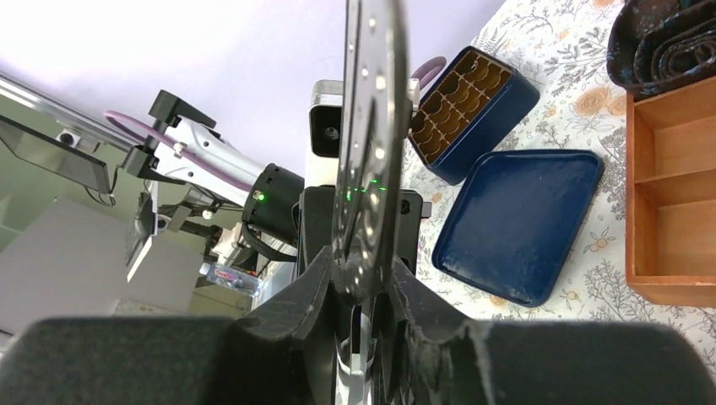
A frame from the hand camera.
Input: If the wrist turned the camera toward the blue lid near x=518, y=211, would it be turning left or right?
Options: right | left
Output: right
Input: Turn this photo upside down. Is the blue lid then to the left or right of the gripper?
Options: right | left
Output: left
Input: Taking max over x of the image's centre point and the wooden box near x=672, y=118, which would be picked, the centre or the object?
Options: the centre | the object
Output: the object
